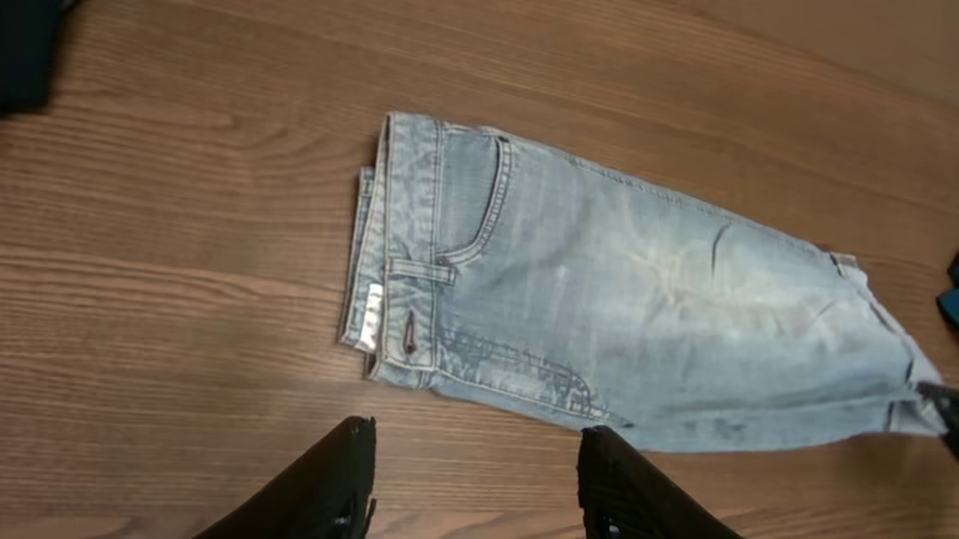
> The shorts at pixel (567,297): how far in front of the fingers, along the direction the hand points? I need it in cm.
~28 cm
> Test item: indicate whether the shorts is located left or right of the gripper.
right
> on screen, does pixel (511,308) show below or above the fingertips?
above
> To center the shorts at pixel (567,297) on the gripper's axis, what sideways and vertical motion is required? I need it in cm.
right: 7 cm, down: 12 cm
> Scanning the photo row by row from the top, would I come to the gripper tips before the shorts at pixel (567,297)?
no
